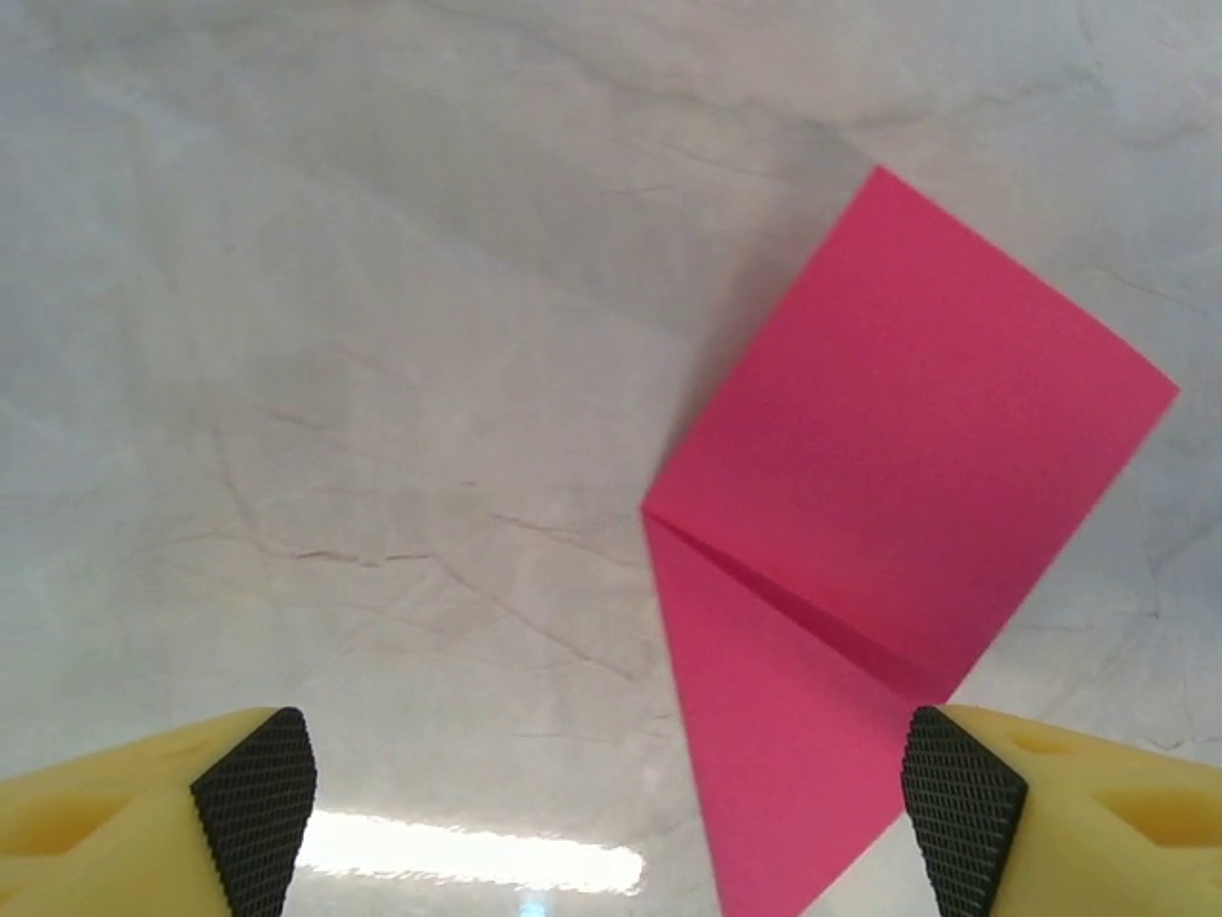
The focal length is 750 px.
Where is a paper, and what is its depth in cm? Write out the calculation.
Location: (927, 419)
Endpoints: (693, 764), (1036, 279)
Size in the image = sqrt((1036 - 693)**2 + (764 - 279)**2) = 594 px
Physical size ~ 14.2 cm
Depth = focal length * physical size / size in the image = 750 * 14.2 / 594 = 17.9 cm
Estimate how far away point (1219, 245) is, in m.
0.27
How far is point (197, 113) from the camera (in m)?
0.14
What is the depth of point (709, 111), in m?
0.18
